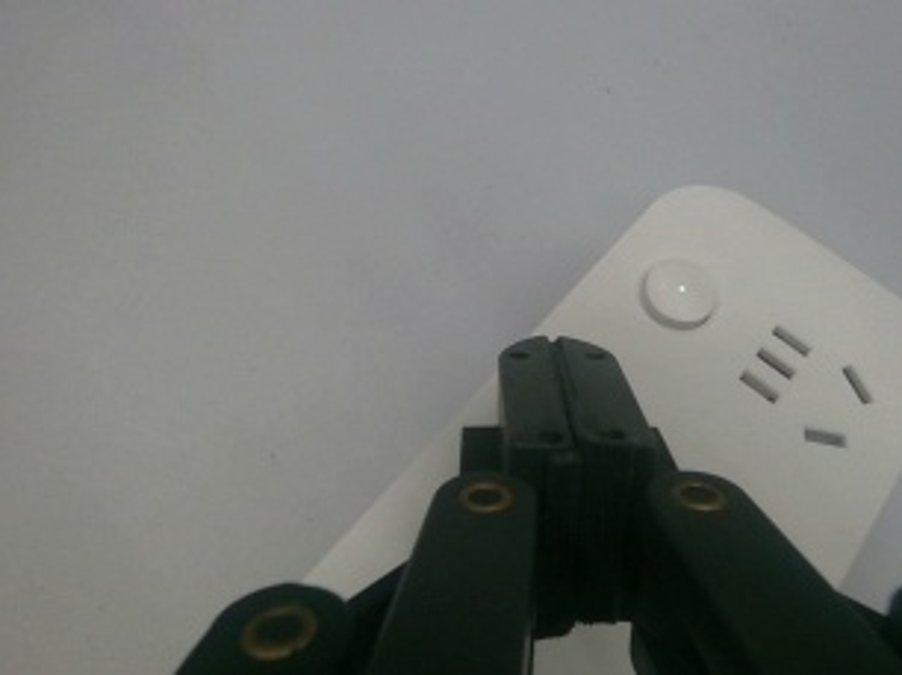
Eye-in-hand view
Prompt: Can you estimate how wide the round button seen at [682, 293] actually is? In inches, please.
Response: 0.6 in.

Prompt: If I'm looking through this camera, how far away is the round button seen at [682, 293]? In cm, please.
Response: 12.5 cm.

